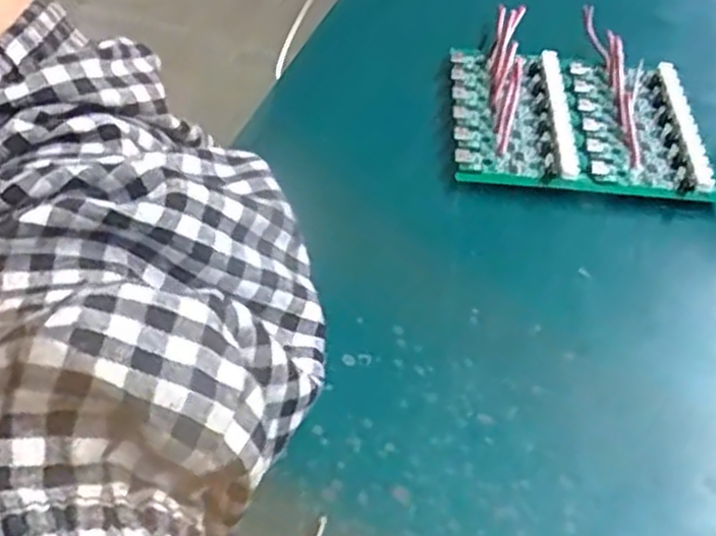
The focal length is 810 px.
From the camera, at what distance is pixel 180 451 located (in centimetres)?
18.0

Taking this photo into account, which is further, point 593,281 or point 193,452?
point 593,281

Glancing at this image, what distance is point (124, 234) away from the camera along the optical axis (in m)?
0.233

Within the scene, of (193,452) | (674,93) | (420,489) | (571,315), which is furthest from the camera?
(674,93)

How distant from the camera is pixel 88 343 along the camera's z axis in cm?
17.3

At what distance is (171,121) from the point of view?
0.298 meters

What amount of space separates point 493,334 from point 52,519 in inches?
7.46

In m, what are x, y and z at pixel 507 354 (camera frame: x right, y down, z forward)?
(0.057, 0.033, 0.304)

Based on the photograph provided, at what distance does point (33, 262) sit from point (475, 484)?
0.508ft

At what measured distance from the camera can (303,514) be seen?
258mm

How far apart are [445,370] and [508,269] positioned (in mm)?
61

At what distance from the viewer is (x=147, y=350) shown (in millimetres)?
180

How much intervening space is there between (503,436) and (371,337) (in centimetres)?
6.4

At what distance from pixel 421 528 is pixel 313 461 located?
4.3 centimetres

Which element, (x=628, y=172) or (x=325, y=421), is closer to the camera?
(x=325, y=421)

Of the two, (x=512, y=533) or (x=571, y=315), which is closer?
(x=512, y=533)

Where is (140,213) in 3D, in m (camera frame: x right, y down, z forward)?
(-0.060, -0.015, 0.229)

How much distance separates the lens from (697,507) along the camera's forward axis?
263 mm

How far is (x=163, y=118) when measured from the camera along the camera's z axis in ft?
0.967

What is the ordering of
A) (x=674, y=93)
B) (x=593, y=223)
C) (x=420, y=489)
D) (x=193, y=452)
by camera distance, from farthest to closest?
(x=674, y=93)
(x=593, y=223)
(x=420, y=489)
(x=193, y=452)

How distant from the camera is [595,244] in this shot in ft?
1.147

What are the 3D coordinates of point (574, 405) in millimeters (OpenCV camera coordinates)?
(80, 50, 291)

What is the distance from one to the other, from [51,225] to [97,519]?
90 mm
